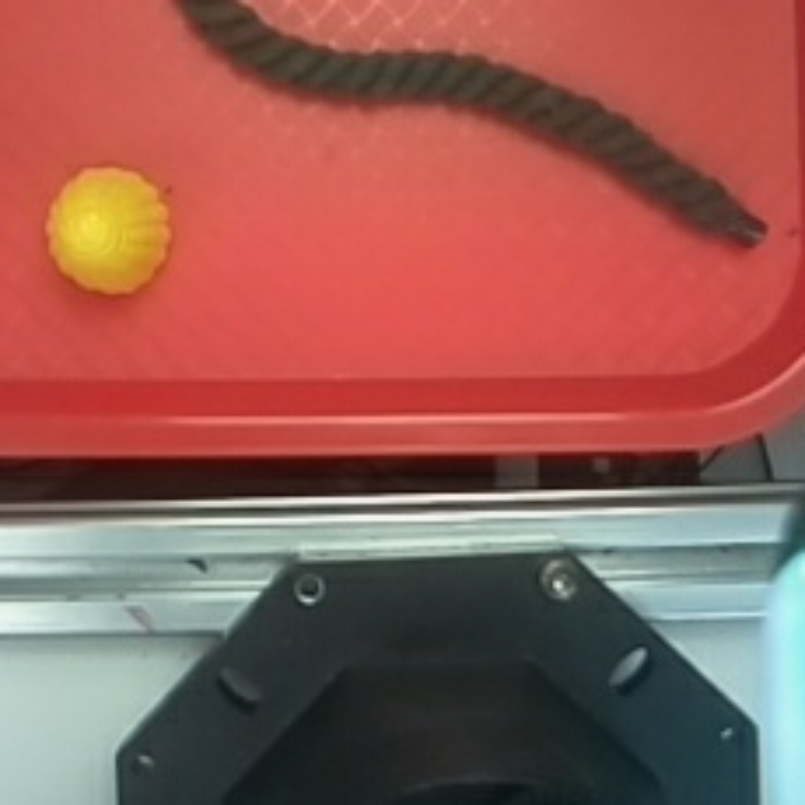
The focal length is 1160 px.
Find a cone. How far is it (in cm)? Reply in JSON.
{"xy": [117, 232], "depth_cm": 27.0}
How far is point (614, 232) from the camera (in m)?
0.296
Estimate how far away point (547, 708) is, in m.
0.244
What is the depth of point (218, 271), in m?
0.293
